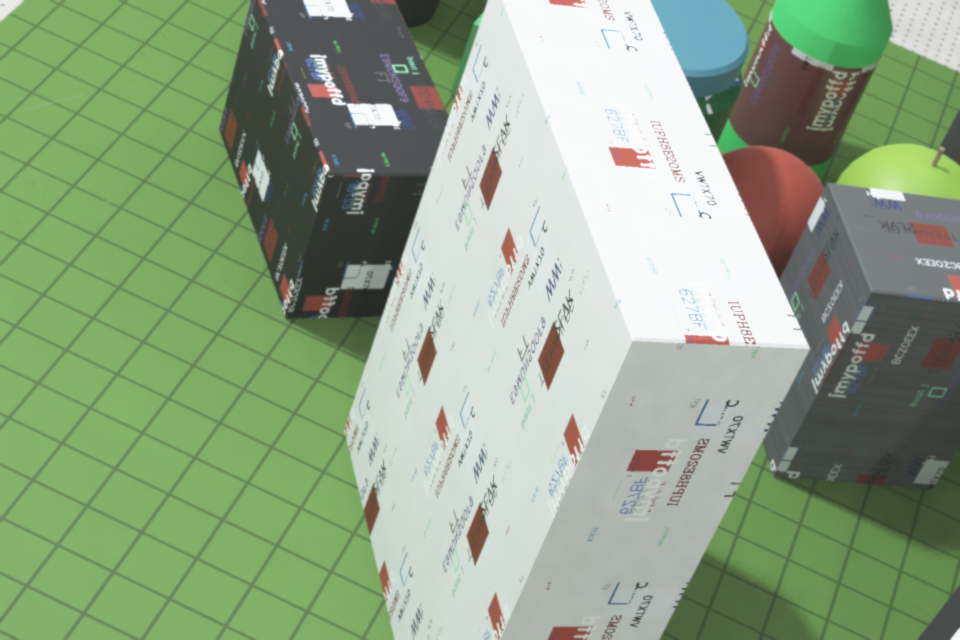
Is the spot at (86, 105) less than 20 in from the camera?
no

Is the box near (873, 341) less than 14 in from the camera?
no

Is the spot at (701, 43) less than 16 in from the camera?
no

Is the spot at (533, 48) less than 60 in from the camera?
yes

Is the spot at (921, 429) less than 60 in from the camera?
yes

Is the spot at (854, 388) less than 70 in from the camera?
yes

